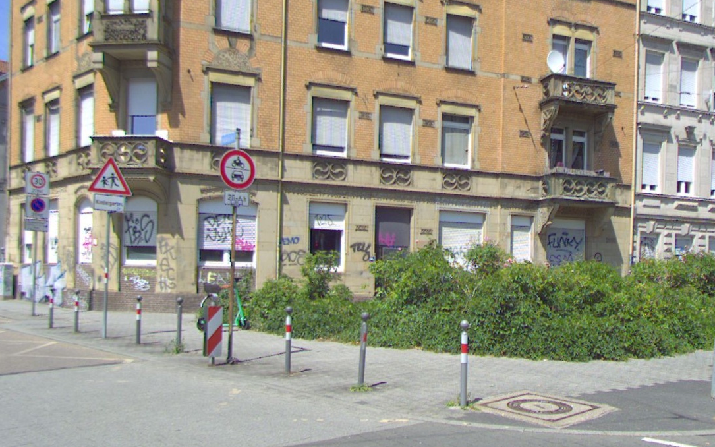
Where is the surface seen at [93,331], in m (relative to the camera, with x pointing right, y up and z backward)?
(-5.71, -2.29, -14.65)

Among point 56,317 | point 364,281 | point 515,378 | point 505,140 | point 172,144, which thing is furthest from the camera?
point 505,140

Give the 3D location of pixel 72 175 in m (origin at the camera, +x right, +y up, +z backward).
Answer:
(-8.97, 1.41, -21.72)

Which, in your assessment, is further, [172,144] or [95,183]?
[172,144]

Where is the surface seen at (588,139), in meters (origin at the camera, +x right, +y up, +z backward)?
(8.87, 3.10, -24.73)

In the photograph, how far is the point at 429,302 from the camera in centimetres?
1249

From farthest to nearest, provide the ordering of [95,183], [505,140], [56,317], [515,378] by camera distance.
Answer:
[505,140]
[56,317]
[95,183]
[515,378]

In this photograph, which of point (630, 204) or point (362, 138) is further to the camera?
point (630, 204)

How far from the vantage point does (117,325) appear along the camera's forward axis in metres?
16.2

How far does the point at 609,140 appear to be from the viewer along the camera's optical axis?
2480cm

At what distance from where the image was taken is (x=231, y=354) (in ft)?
35.4

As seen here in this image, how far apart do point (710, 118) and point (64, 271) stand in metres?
25.4

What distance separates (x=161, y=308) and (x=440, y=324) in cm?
1085

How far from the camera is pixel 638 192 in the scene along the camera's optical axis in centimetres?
2523

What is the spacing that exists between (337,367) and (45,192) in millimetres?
13357

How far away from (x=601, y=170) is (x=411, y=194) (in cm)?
725

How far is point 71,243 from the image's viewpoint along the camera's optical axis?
2186 centimetres

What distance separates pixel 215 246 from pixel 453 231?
815 cm

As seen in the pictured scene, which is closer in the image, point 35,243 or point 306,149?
point 306,149

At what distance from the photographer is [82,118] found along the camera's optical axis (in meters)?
22.1

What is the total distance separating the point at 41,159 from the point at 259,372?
1829cm

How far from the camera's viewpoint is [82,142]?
22.0 metres

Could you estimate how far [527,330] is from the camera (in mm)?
10899
